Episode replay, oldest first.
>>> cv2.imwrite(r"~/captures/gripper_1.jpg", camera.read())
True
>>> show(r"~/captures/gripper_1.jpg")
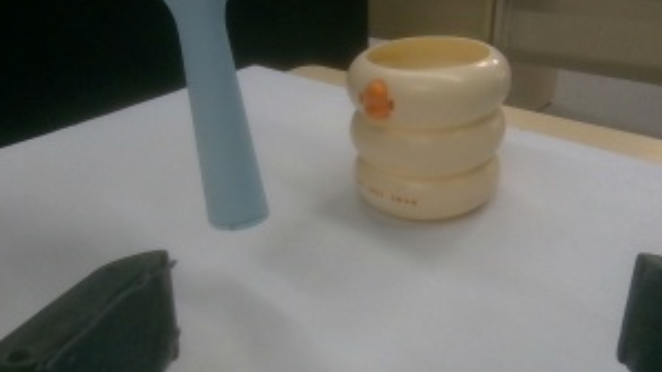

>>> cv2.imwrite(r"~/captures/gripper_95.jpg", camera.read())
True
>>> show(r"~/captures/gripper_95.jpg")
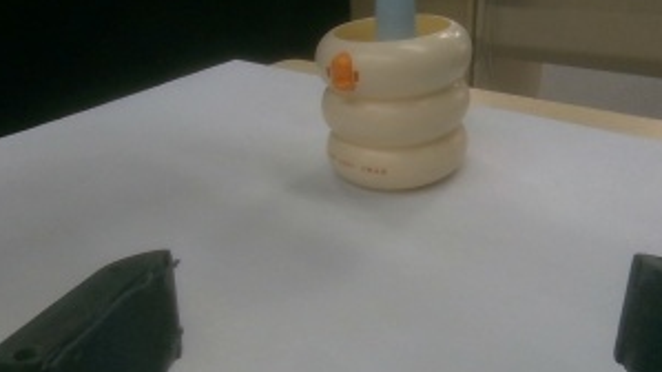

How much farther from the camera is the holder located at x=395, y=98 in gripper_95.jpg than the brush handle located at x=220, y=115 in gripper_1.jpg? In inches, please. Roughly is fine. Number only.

3

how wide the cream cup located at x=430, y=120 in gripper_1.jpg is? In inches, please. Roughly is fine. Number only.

4

